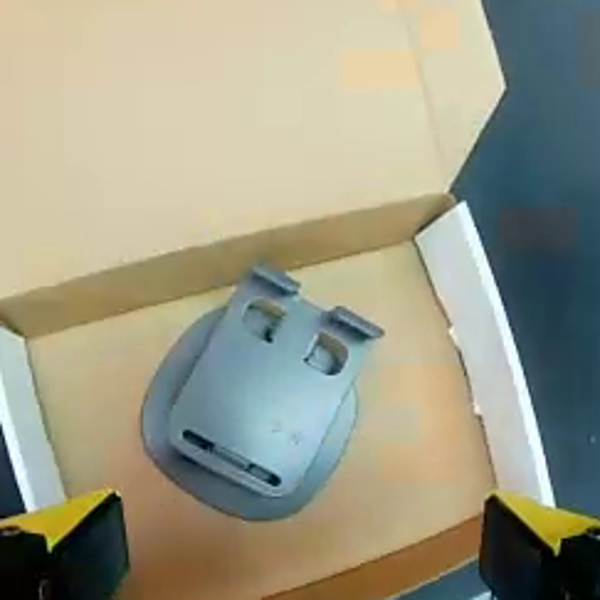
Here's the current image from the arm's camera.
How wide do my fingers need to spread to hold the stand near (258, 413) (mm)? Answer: The stand near (258, 413) is roughly 82 millimeters across.
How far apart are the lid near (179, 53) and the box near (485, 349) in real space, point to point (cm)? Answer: The 3D distance between the lid near (179, 53) and the box near (485, 349) comes to 16.9 centimeters.
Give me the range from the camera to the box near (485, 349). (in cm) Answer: Along the camera's viewing axis, the box near (485, 349) is 20.9 centimeters out.
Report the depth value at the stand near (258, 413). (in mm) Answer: The stand near (258, 413) appears at a camera distance of 195 millimeters.
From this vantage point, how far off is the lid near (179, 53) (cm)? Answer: The lid near (179, 53) sits 17.2 centimeters from the camera.
